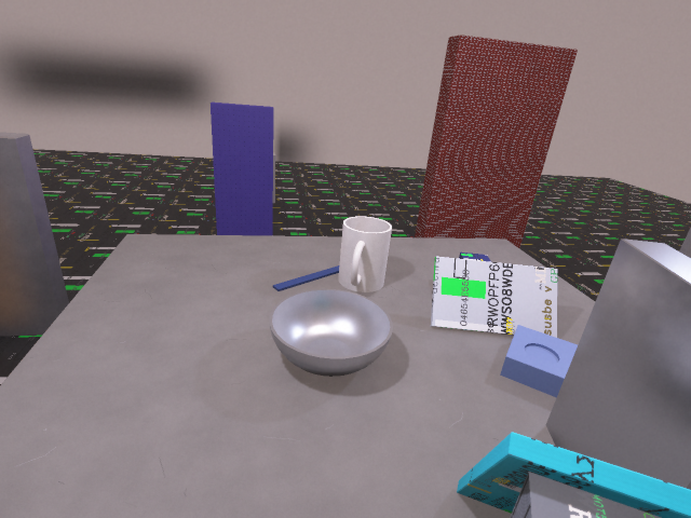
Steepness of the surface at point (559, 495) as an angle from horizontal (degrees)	0°
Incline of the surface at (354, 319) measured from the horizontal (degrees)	53°
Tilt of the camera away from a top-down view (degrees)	66°
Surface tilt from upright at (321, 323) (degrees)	47°
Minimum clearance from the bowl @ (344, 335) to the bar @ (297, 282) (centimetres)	9 centimeters
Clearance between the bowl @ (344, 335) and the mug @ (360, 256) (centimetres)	5 centimeters
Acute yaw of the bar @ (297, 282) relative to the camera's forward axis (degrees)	46°
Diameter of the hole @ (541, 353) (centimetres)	3 centimeters
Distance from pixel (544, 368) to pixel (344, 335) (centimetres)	21 centimeters
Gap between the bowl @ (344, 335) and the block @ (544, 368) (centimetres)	12 centimeters
